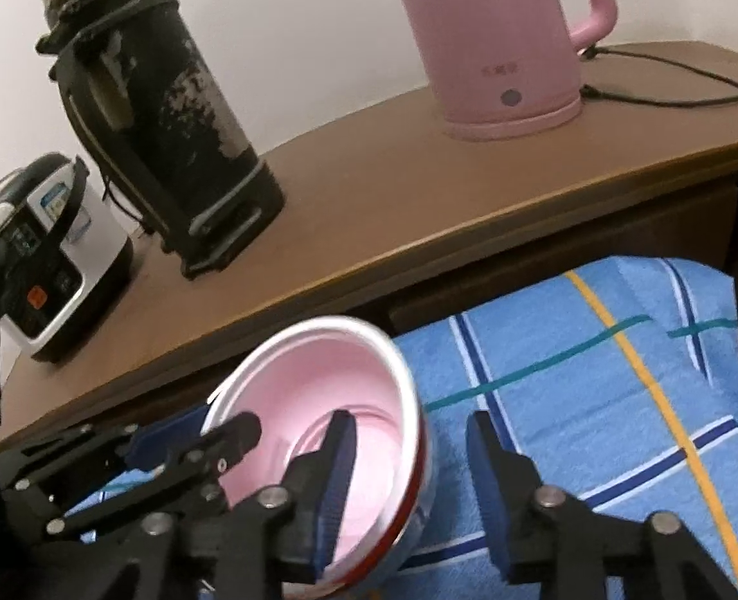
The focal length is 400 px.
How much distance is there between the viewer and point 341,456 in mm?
101

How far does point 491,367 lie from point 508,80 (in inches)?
8.83

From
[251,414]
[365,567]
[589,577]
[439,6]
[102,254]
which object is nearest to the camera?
[589,577]

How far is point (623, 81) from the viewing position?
1.038ft

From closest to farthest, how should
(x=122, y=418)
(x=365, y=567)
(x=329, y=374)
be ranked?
(x=365, y=567), (x=329, y=374), (x=122, y=418)

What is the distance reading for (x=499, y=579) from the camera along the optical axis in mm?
127

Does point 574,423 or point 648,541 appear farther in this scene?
point 574,423

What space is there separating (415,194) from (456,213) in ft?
0.159

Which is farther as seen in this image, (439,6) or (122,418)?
(122,418)

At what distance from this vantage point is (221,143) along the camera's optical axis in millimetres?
291

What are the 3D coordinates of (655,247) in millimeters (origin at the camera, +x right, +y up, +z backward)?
(222, 45, -246)

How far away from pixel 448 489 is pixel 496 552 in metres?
0.105

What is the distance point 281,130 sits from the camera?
0.556 meters

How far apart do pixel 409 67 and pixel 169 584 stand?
61.1 centimetres

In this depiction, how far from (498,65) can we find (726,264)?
29.0cm

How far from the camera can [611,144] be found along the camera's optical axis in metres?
0.236

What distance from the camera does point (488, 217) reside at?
0.739ft

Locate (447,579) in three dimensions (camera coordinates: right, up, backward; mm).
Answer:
(31, -120, -136)

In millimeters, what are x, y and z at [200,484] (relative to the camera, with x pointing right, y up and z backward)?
(-57, -59, -110)

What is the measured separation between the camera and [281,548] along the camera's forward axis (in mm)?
65

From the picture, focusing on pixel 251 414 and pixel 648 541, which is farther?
pixel 251 414

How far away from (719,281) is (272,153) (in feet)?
1.846

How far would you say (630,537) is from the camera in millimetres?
56
